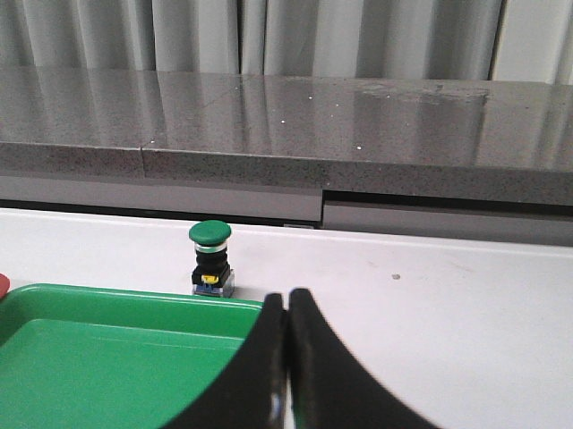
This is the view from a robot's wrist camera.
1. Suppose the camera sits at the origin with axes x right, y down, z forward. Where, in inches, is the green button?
(-2.6, 1.0, 15.4)
